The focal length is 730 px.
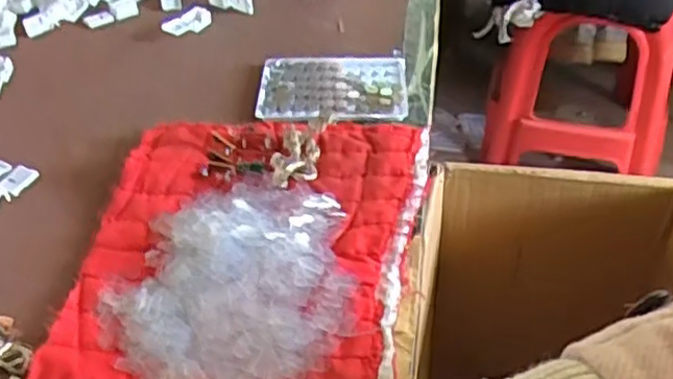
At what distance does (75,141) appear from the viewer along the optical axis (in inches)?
24.15

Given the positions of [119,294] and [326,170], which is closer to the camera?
[119,294]

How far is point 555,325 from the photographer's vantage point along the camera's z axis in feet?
3.393

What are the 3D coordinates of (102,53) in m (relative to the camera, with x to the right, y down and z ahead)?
(-0.234, -0.136, 0.734)

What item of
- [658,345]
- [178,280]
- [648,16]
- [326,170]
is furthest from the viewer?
[648,16]

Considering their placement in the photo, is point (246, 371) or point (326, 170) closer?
point (246, 371)

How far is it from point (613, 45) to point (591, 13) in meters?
0.341

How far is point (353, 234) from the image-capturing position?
50.7 cm

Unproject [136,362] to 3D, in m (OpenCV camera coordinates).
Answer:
(-0.118, 0.102, 0.430)

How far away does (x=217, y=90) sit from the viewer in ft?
2.152

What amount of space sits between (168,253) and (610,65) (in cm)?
157.3

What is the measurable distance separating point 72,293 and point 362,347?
19.1 cm

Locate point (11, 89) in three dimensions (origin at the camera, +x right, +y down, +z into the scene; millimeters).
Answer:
(-300, -93, 680)

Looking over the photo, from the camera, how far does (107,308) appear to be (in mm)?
467

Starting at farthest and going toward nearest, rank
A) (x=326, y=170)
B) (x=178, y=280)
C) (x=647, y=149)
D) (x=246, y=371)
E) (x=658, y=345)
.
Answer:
(x=647, y=149) → (x=326, y=170) → (x=178, y=280) → (x=246, y=371) → (x=658, y=345)

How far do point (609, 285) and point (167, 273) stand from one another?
27.91 inches

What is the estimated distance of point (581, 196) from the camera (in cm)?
89.8

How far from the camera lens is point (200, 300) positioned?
45.8 cm

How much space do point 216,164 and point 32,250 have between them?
0.143 metres

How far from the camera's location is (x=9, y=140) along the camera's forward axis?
0.617 meters

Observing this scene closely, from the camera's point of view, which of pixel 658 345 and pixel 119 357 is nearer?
pixel 658 345

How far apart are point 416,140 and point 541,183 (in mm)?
366

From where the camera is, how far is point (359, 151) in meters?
0.579
